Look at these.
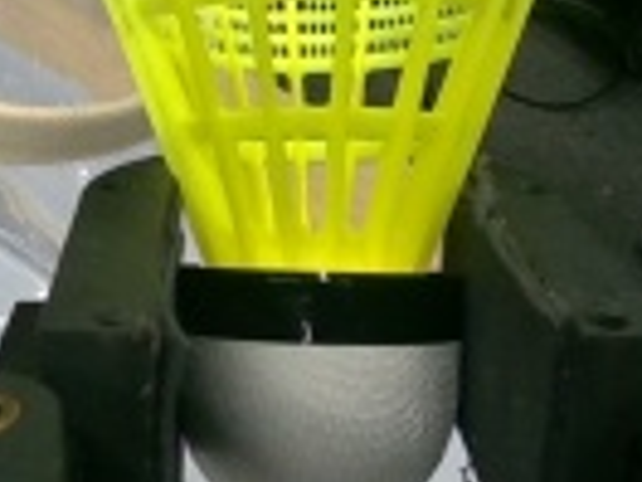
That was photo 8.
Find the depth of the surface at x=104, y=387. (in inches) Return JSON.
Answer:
{"answer_in": 2.9}
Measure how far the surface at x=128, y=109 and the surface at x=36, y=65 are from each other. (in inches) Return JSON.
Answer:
{"answer_in": 14.1}
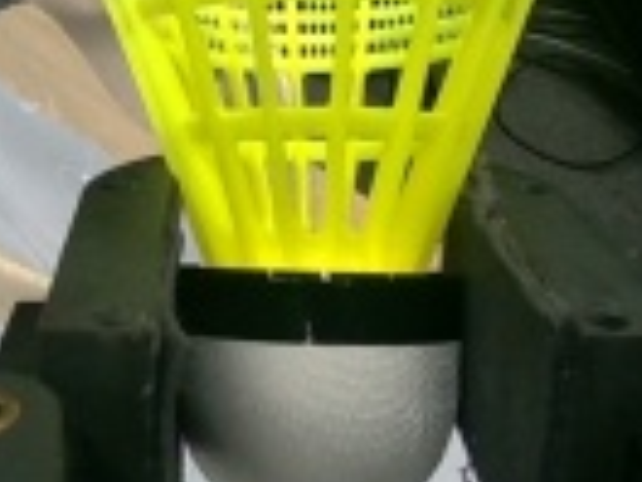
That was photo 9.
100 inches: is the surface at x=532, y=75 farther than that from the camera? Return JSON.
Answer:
{"answer": false}
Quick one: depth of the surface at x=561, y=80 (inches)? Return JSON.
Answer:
{"answer_in": 71.0}
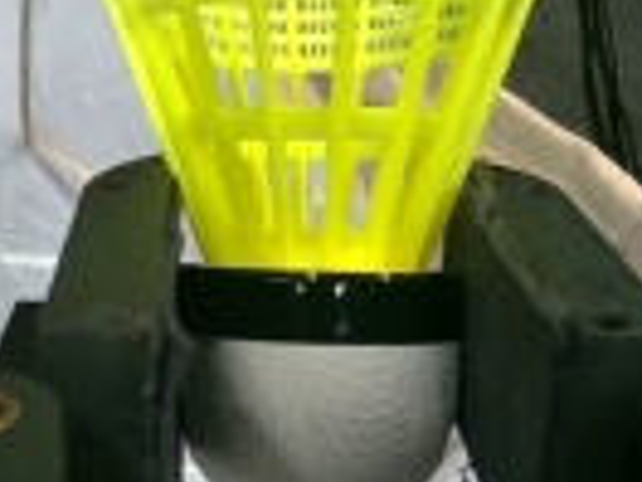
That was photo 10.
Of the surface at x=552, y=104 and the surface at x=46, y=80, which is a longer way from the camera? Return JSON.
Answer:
{"answer": "surface at x=552, y=104"}
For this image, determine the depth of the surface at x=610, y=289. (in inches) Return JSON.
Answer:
{"answer_in": 3.2}
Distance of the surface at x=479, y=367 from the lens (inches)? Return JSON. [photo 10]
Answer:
{"answer_in": 3.6}
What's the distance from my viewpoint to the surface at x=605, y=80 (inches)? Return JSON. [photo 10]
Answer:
{"answer_in": 57.4}
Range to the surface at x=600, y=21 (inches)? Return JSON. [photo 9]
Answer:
{"answer_in": 74.2}
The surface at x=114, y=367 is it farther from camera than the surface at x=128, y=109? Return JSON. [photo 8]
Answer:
{"answer": false}
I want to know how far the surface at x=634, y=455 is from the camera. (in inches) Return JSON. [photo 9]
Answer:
{"answer_in": 3.0}
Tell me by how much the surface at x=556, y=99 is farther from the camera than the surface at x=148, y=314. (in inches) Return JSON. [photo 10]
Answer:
{"answer_in": 52.8}
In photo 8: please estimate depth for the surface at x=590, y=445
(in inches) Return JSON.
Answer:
{"answer_in": 3.1}
